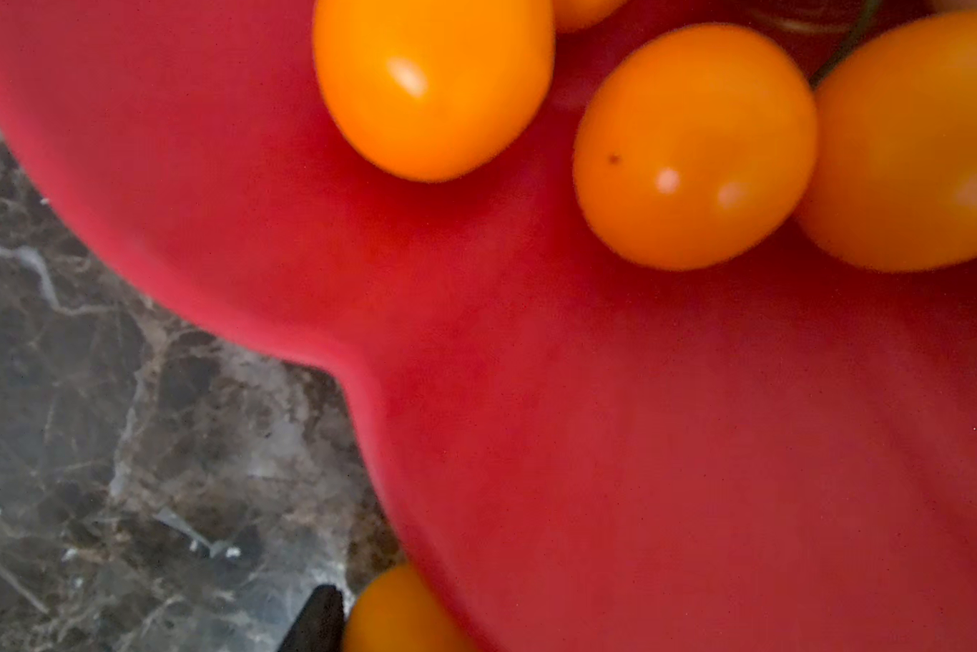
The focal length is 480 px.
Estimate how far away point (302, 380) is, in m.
0.104
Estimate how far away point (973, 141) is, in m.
0.061
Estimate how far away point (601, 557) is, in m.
0.058
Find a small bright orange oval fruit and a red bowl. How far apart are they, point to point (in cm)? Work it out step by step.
Small bright orange oval fruit: at (696, 144), depth ≈ 6.5 cm
Red bowl: at (748, 490), depth ≈ 6.6 cm
Difference in the image plane ≈ 4.5 cm
Depth difference = 6.6 - 6.5 = 0.1 cm
Distance = sqrt(difference in the image plane^2 + depth difference^2) = sqrt(4.5^2 + 0.1^2) = 4.5 cm
